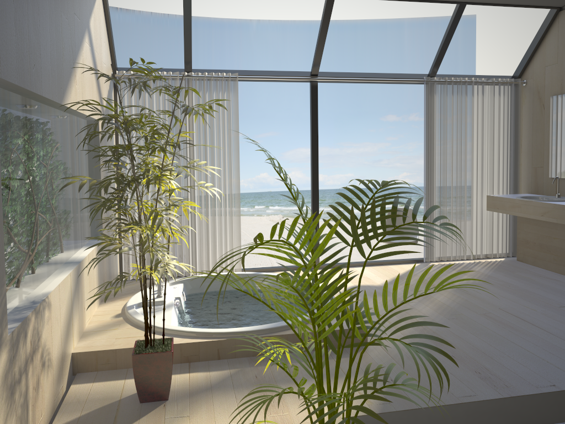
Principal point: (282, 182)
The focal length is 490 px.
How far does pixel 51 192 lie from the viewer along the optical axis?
2661 millimetres

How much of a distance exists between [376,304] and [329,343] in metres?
0.30

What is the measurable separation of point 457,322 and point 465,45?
13.5 metres

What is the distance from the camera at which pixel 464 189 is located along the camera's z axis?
5.58 m

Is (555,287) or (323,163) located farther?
(323,163)

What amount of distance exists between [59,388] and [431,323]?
206 centimetres

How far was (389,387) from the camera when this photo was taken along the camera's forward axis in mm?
1564

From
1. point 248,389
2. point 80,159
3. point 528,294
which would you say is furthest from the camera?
point 528,294

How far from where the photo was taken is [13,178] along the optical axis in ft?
6.83

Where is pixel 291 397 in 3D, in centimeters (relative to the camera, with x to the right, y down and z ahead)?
(4, 111, 254)

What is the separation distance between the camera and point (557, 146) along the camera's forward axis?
203 inches

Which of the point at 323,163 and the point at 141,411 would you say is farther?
the point at 323,163

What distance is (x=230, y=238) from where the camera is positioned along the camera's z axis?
5110mm

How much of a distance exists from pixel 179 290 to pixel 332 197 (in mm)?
11942

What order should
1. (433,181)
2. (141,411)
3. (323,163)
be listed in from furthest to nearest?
(323,163)
(433,181)
(141,411)

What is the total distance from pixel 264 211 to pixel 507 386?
519 inches

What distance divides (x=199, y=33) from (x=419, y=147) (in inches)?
305

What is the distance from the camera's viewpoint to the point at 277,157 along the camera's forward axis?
15.7 meters

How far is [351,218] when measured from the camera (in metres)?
1.66

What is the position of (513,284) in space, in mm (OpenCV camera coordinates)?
(2211, 968, 4667)

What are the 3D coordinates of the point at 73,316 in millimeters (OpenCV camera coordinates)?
(-1245, 795, 2911)

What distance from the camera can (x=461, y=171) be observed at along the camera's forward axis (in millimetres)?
5534

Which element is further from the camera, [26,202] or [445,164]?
[445,164]
